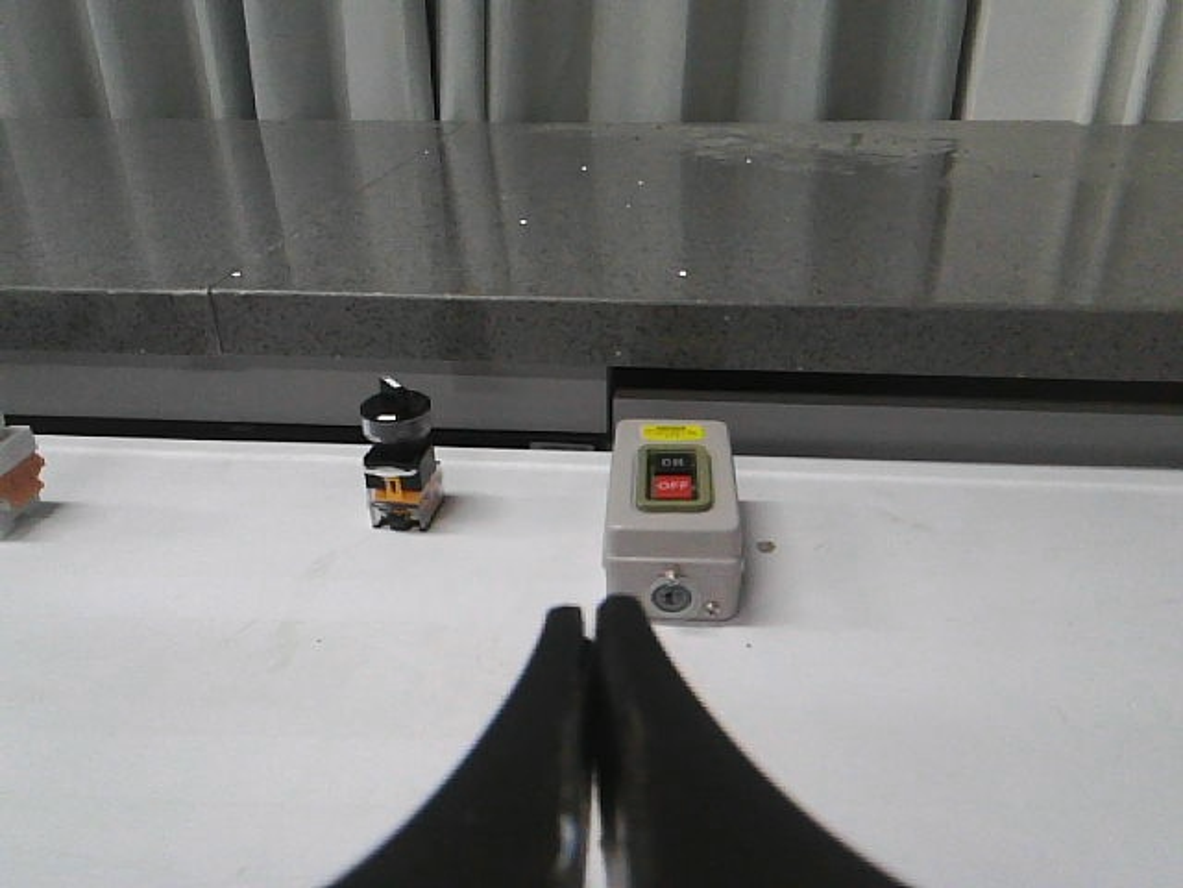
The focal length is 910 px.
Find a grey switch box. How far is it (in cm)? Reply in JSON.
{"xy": [671, 526], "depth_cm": 37.4}
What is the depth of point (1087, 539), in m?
0.449
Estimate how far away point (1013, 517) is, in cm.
46.7
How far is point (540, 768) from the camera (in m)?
0.076
